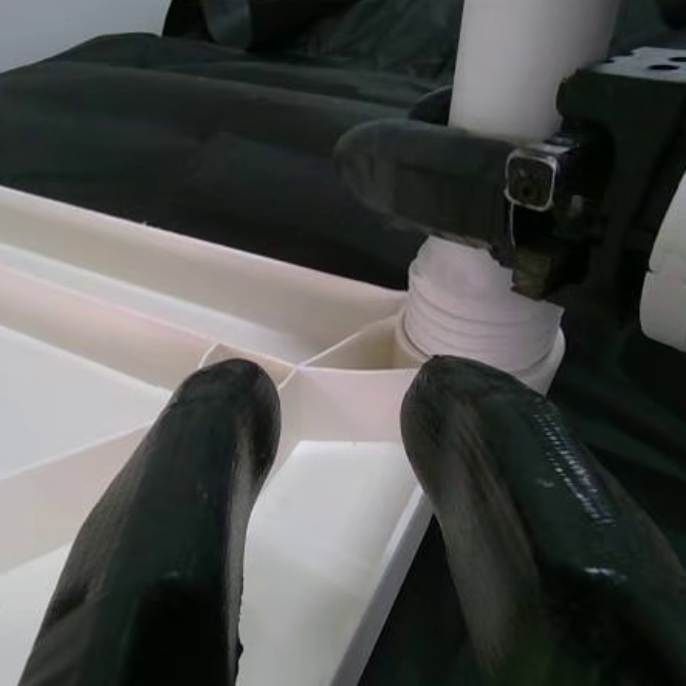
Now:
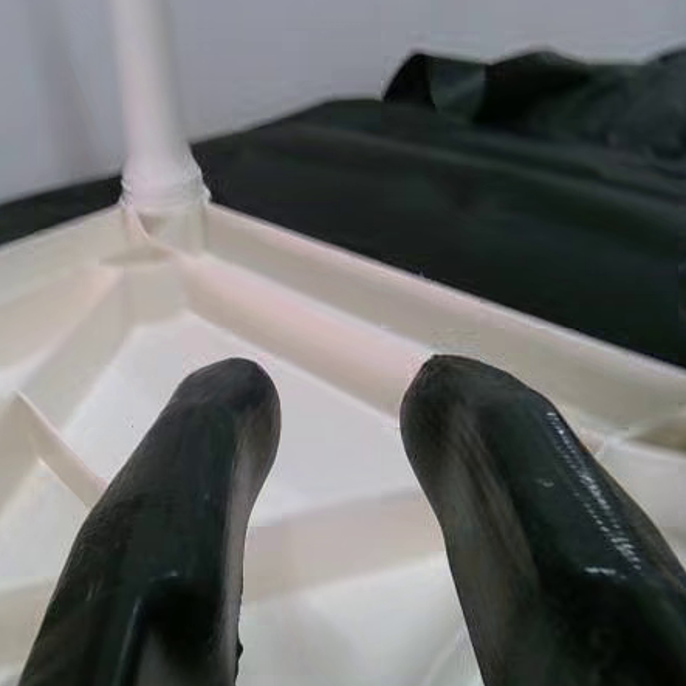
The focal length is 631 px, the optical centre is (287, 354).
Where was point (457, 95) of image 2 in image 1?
[232, 25]
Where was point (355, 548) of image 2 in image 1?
[70, 517]
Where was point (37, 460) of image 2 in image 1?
out of view
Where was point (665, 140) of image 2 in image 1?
[428, 57]
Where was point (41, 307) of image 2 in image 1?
out of view
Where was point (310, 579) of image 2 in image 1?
[22, 558]
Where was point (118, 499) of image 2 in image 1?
on the gripper
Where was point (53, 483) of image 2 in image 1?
out of view
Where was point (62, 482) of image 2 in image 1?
out of view
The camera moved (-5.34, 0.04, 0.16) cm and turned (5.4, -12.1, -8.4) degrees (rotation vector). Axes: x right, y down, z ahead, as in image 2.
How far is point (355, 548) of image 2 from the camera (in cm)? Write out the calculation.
In image 1: (70, 517)
Lens distortion: small
Without the rotation = (70, 517) rotated by (-5.4, 12.1, 8.4) degrees = (182, 548)
Parallax in x = 182 - 355 = -173 px
Pixels from centre = 182 - 287 = -105 px
Depth = (focal length * move right - pixels from centre * move ahead) / parallax = (631 * (-5.34) - (-105) * 0.16) / (-173) = (-3369.54 - (-16.8)) / (-173) = -3352.74 / (-173) = 19.4 cm
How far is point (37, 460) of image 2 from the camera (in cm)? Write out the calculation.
In image 1: out of view, so can't triangulate
Depth by eye ≈ 23.2 cm
